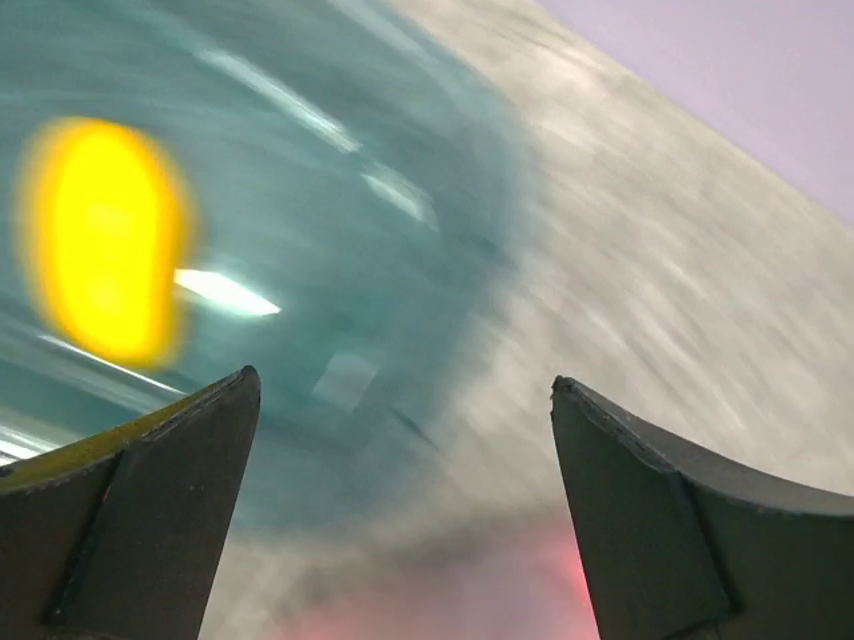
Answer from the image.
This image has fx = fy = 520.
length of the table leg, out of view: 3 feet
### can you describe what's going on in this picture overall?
it's a blurry close-up looking down between two dark gripper fingers. a shiny, rounded teal-grey surface with a bright yellow oblong thing on it fills the left side, resting over a mottled beige-grey surface. there's a plain pale purple area at the top right and a pinkish-red patch at the bottom.

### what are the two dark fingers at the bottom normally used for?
they're normally used for gripping and picking up objects.

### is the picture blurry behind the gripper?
yes, everything behind the gripper is quite blurry.

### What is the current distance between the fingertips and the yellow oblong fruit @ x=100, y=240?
186 mm

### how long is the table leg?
the table leg is 3 feet long.

